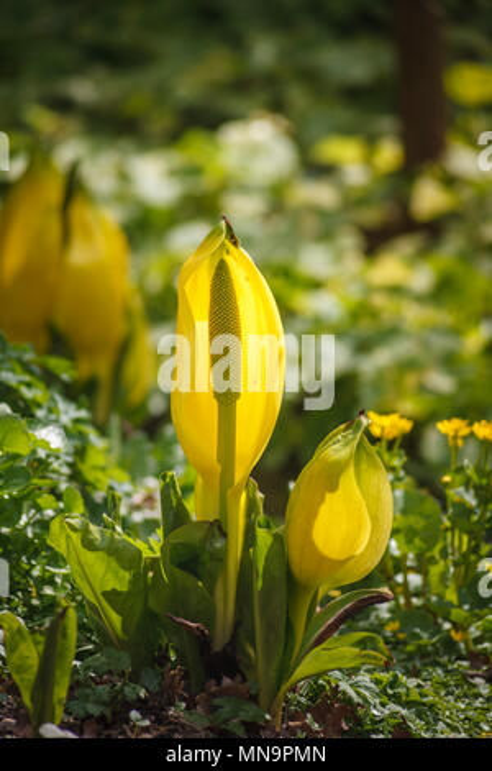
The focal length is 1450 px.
In this image, the depth of the plant stem at [299, 615] is roughly 103 cm.
In this image, the depth of the broad green leaf at [269, 609] is roughly 102 cm.
In this image, the depth of the yellow skunk cabbage flower at [227, 386] is roughly 100 cm.
In this image, the depth of the spot at [266, 312] is roughly 101 cm.
In this image, the depth of the spot at [113, 596] is roughly 102 cm.
In this image, the depth of the spot at [17, 435] is roughly 111 cm.
The camera's distance to the spot at [315, 638] comes out to 104 cm.
The direct distance between the spot at [266, 312] and the broad green leaf at [269, 609] works out to 21 cm.
